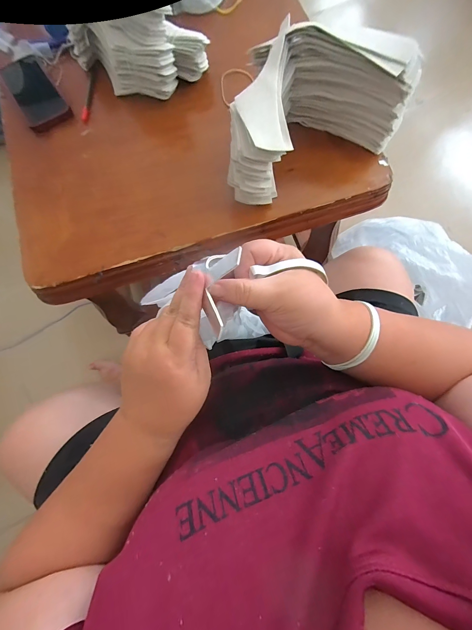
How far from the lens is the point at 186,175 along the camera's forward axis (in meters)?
0.481

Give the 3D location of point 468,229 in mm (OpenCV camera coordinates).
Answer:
(783, -288, 934)

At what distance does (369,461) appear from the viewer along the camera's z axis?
18.0 centimetres

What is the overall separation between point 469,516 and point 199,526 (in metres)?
0.153

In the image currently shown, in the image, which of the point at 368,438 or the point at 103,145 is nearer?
the point at 368,438

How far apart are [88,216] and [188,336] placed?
34.5 centimetres

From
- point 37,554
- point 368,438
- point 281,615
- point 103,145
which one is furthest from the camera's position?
point 103,145

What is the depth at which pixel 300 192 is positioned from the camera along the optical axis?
457mm

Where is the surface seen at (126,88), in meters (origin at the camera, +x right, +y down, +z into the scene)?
(-0.196, -0.405, 0.497)

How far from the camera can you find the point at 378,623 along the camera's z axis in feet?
0.457

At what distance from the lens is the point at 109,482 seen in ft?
0.768

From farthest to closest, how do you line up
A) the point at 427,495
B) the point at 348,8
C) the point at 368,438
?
the point at 348,8 → the point at 368,438 → the point at 427,495

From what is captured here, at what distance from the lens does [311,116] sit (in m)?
0.478

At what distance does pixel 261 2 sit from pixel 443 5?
108.6cm

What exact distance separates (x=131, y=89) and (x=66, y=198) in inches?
9.14

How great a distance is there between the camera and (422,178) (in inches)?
38.49

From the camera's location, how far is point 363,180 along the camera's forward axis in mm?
466

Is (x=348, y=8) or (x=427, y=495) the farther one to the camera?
(x=348, y=8)

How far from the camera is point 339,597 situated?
0.456 ft

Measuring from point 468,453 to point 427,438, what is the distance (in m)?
0.022

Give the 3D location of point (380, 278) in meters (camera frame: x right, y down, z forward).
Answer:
(0.227, -0.057, 0.436)

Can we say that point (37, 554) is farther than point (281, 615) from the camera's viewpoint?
Yes

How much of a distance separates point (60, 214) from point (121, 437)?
379mm
